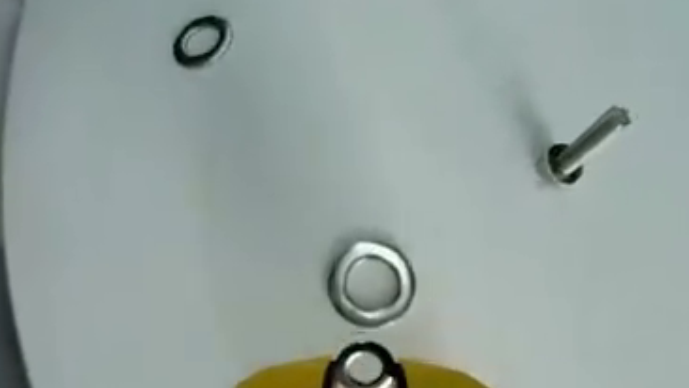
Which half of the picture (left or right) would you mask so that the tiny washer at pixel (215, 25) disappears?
Left.
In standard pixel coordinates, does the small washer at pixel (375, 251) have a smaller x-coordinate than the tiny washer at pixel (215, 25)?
No.
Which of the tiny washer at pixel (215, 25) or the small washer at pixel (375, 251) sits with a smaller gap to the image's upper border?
The tiny washer.
